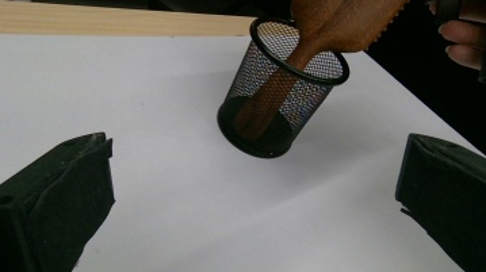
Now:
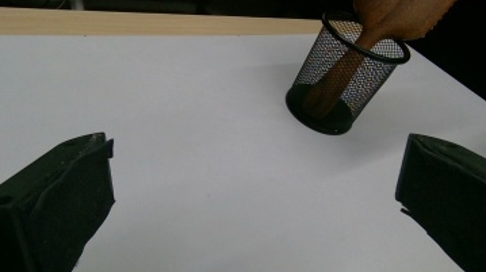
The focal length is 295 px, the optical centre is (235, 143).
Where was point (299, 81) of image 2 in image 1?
[232, 95]
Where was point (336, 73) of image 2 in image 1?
[265, 93]
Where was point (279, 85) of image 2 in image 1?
[211, 98]
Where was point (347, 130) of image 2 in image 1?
[284, 152]
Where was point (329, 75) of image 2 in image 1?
[258, 93]
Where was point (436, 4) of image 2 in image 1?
[377, 15]
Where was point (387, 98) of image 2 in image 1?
[334, 108]
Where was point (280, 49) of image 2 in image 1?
[220, 53]
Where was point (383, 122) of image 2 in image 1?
[327, 138]
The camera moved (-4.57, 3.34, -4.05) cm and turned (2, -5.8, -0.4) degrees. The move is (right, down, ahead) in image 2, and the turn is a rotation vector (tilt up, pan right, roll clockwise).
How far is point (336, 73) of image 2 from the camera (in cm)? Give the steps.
In image 1: (265, 93)
Lens distortion: small
With the camera's turn undone = (265, 93) rotated by (-2, 5.8, 0.4) degrees = (296, 103)
Parallax in x = 296 - 336 = -40 px
Pixels from centre = 296 - 235 = 61 px
Depth = (focal length * move right - pixels from centre * move ahead) / parallax = (295 * (-4.57) - 61 * (-4.05)) / (-40) = (-1348.15 - (-247.05)) / (-40) = -1101.1 / (-40) = 27.5 cm
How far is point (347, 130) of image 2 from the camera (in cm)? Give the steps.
In image 1: (284, 152)
Lens distortion: small
With the camera's turn undone = (284, 152) rotated by (-2, 5.8, 0.4) degrees = (315, 163)
Parallax in y = 163 - 130 = 33 px
Pixels from centre = 163 - 143 = 20 px
Depth = (focal length * move down - pixels from centre * move ahead) / parallax = (295 * 3.34 - 20 * (-4.05)) / 33 = (985.3 - (-81)) / 33 = 1066.3 / 33 = 32.3 cm
